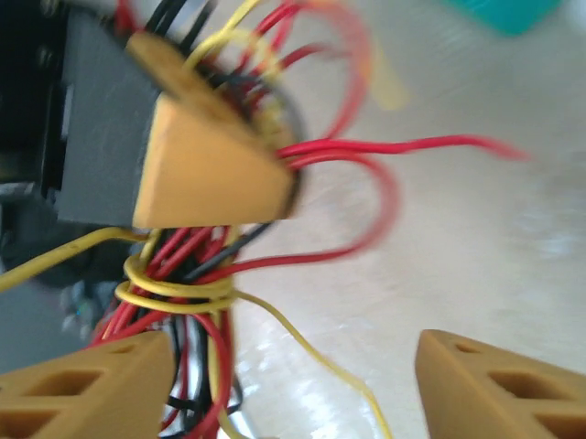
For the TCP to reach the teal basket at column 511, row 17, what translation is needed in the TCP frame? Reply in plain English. Relative to the jaws and in their own frame, the teal basket is 0.184 m to the right, 0.087 m up and 0.284 m forward.
